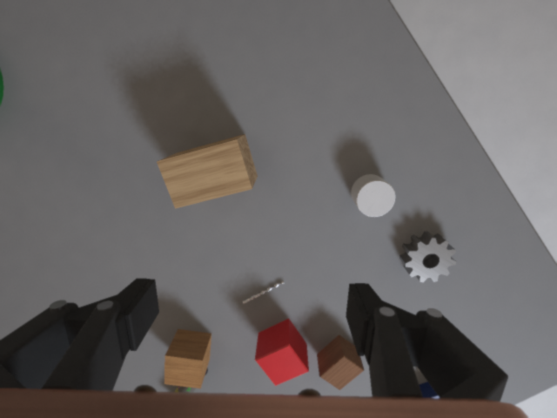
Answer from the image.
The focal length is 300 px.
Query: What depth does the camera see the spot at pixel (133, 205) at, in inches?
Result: Somewhere near 11.2 inches.
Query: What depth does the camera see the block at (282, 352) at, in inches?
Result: Somewhere near 11.3 inches.
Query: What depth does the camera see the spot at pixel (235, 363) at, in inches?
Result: Somewhere near 13.6 inches.
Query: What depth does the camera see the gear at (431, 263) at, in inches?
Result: Somewhere near 11.3 inches.
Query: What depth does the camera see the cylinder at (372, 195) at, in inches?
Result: Somewhere near 9.9 inches.
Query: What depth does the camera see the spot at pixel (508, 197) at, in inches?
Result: Somewhere near 10.7 inches.
